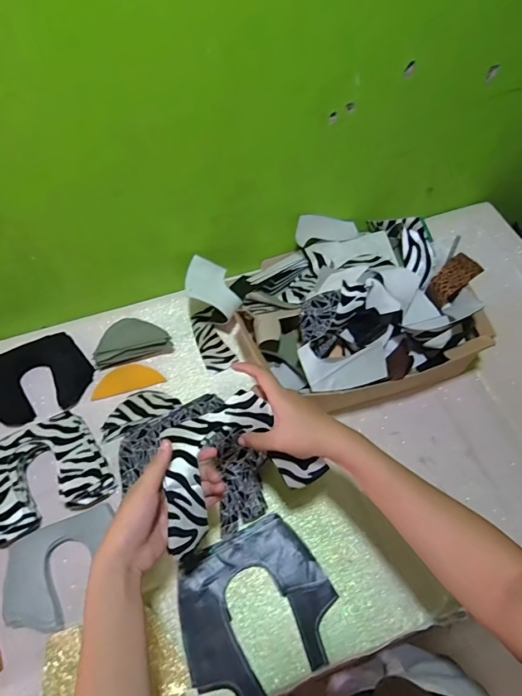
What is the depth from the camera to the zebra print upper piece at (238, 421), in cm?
44.6
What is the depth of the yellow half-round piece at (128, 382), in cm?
67.1
